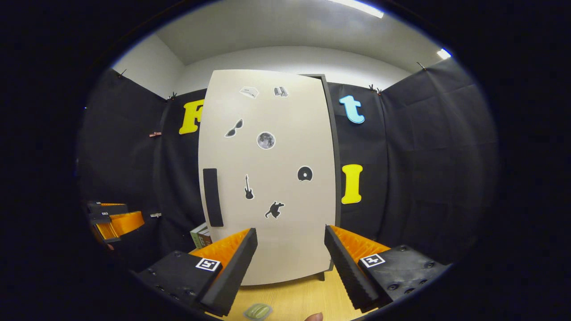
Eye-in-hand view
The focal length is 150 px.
- Would you say pixel (398, 176) lies more than 0.07 metres from where the camera is?
A) No B) Yes
- B
- Would you say pixel (275, 219) lies more than 0.1 metres from where the camera is?
A) No B) Yes
- A
- Would you say pixel (279, 174) lies more than 0.042 metres from where the camera is?
A) Yes B) No
- A
- Would you say pixel (376, 183) lies more than 0.47 metres from where the camera is?
A) No B) Yes
- A
- Would you say pixel (379, 104) lies more than 0.093 metres from where the camera is?
A) No B) Yes
- B
- Would you say pixel (368, 120) lies more than 0.1 metres from where the camera is?
A) No B) Yes
- B
- Can you measure pixel (378, 187) to pixel (379, 104)?
A) 0.098 metres B) 0.058 metres C) 0.166 metres
- C
